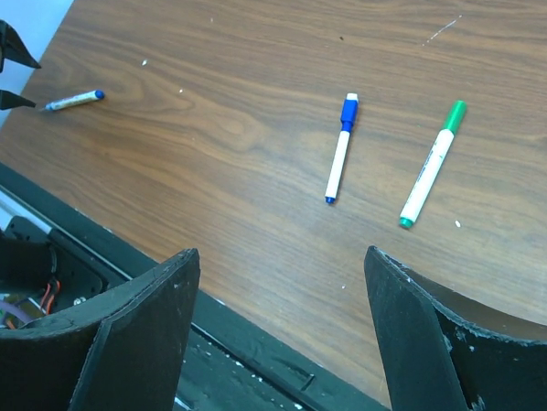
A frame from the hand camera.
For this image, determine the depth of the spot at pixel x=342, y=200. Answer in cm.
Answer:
about 33.9cm
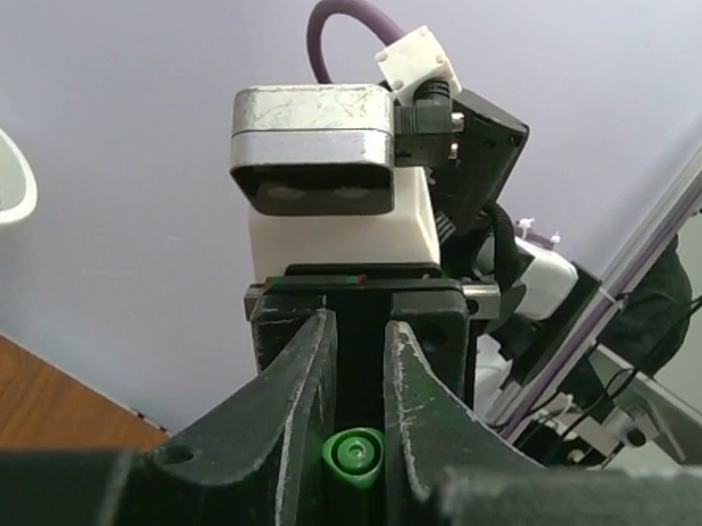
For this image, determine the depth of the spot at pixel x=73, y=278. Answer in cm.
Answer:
about 71.4cm
